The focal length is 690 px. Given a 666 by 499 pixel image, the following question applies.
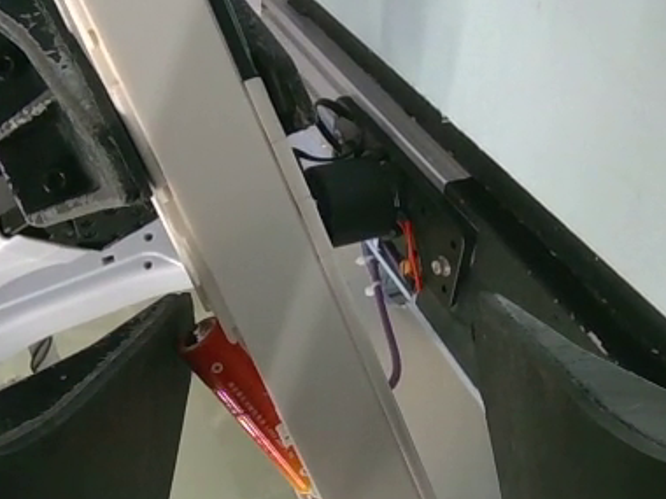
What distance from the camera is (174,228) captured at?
11.8 cm

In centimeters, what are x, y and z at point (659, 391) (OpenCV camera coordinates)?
(4.3, 1.8, 8.9)

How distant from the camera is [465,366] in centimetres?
48.5

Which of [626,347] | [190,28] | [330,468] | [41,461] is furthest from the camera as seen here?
[626,347]

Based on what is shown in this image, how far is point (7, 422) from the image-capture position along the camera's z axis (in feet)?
0.26

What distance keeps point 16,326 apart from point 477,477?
0.34 metres

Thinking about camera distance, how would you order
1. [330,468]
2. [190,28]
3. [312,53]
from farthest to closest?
[312,53] > [330,468] > [190,28]

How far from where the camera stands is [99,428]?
3.60 inches

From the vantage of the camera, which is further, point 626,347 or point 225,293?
point 626,347

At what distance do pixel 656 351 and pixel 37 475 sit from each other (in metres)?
0.32

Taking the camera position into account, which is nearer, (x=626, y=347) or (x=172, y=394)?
(x=172, y=394)

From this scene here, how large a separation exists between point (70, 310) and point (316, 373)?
362 millimetres

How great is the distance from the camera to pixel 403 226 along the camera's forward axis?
1.639ft

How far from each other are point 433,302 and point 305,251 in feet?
1.30

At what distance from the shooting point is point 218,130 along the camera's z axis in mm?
110

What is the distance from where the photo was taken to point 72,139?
167mm

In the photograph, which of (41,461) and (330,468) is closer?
(41,461)

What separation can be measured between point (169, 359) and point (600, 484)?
0.257 ft

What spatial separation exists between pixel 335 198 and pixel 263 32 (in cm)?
35.9

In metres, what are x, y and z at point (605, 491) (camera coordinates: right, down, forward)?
(0.031, 0.027, 0.078)

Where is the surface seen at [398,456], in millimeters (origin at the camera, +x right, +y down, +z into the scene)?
(13, 40, 133)

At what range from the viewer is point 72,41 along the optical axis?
0.392 feet

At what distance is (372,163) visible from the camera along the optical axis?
0.50 m
